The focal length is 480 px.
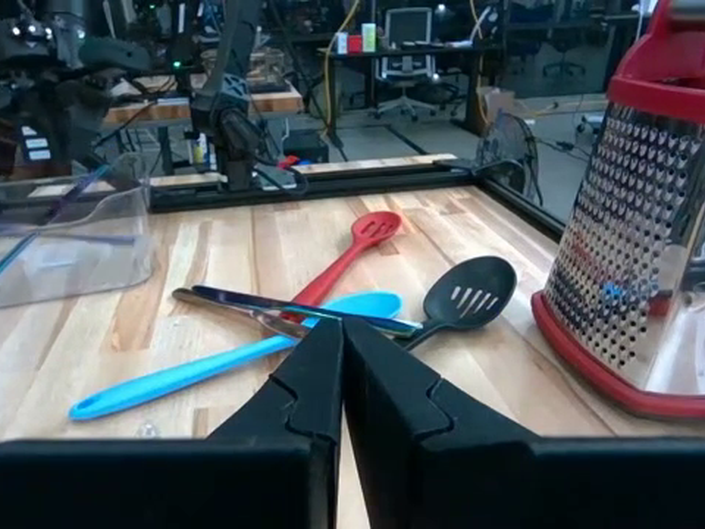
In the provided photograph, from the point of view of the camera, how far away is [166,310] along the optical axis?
0.449 metres

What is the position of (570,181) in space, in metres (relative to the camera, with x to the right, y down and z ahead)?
(1.444, -0.554, 3.334)

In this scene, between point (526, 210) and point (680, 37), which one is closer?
point (680, 37)

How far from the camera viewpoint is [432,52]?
3.787 m

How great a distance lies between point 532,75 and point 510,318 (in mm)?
4444

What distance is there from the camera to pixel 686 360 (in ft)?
1.069

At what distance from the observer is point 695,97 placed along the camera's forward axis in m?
0.275

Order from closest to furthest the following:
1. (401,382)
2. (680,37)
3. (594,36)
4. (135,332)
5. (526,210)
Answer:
(401,382), (680,37), (135,332), (526,210), (594,36)

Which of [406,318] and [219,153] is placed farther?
[219,153]

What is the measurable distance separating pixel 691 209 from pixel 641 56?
0.369 feet

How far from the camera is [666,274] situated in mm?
312

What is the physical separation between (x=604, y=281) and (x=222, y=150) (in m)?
0.510

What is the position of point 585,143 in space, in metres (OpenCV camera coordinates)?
(1.844, -0.968, 3.993)

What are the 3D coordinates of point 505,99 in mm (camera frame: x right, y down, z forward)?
(1182, -1286, 3841)

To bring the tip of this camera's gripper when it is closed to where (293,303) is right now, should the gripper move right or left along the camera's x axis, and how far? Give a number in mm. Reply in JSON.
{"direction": "left", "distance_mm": 52}

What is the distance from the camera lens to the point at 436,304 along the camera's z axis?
1.422 ft

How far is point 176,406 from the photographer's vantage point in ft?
1.113

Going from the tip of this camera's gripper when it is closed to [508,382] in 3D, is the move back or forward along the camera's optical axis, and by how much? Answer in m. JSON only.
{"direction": "forward", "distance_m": 0.258}

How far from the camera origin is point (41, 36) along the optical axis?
1.478ft

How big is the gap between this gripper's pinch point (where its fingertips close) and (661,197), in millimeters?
275

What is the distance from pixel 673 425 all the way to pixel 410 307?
0.211 m

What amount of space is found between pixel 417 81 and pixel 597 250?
3.945 meters

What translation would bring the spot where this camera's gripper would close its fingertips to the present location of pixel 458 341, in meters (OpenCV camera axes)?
(0.088, 0.046, 0.303)

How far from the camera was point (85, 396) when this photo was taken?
346 millimetres

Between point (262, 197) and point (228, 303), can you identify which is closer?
point (228, 303)

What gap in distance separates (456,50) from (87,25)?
12.656ft

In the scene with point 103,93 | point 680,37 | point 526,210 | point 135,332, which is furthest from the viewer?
point 526,210
